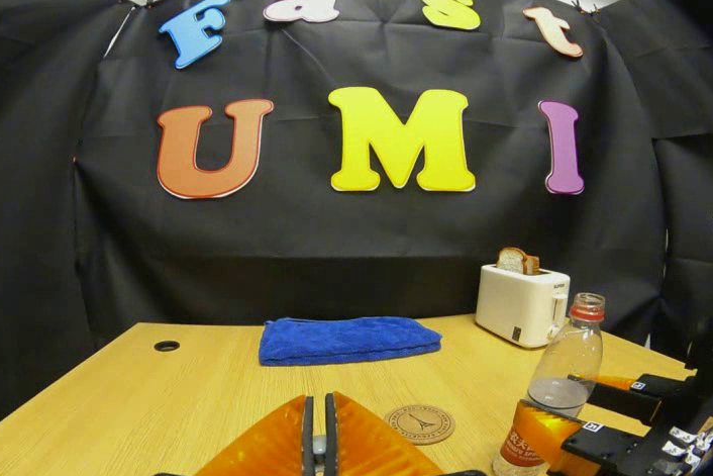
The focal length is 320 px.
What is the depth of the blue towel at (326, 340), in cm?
59.6
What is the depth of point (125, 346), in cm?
56.4
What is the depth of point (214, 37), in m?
0.697
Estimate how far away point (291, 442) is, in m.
0.098
